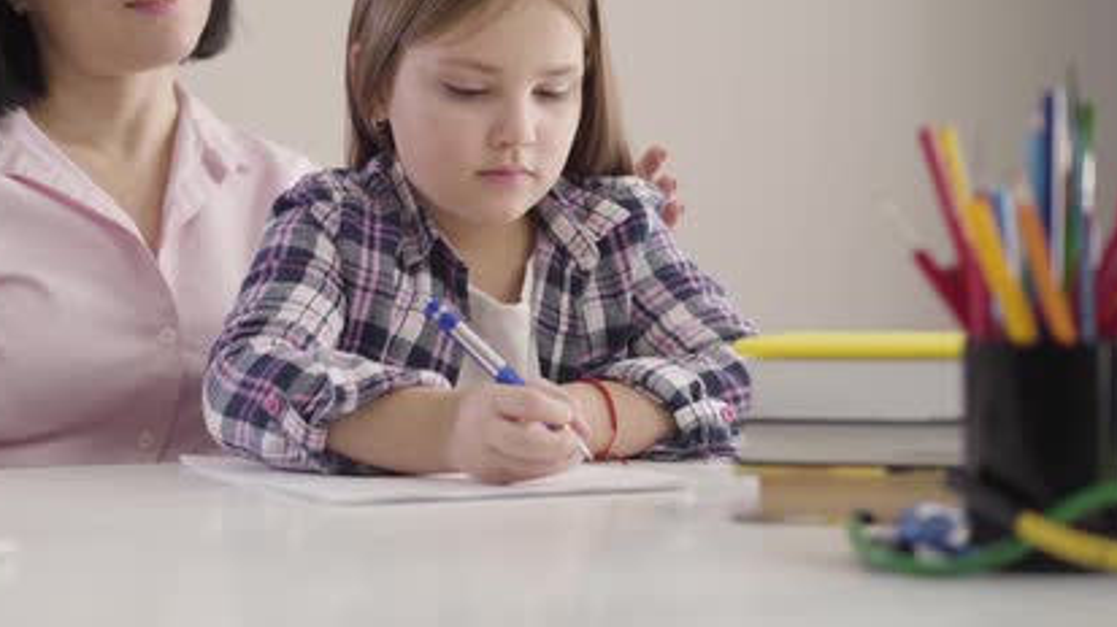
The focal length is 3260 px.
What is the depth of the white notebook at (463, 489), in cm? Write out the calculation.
Edge pixels: (193, 473), (686, 482)
Actual size across the line of sight ≈ 27.8 cm
Apparent size = √((686 - 193)² + (482 - 473)²) = 493 px
Depth = focal length · actual size / apparent size = 3260 · 27.8 / 493 = 183.8 cm
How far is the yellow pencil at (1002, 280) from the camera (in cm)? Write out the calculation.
Edge pixels: (972, 197), (1028, 345)
Actual size across the line of sight ≈ 7.2 cm
Apparent size = √((1028 - 972)² + (345 - 197)²) = 158 px
Depth = focal length · actual size / apparent size = 3260 · 7.2 / 158 = 148.6 cm
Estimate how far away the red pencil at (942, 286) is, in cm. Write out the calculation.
Edge pixels: (914, 249), (968, 324)
Actual size across the line of sight ≈ 4.3 cm
Apparent size = √((968 - 914)² + (324 - 249)²) = 92 px
Depth = focal length · actual size / apparent size = 3260 · 4.3 / 92 = 152.4 cm
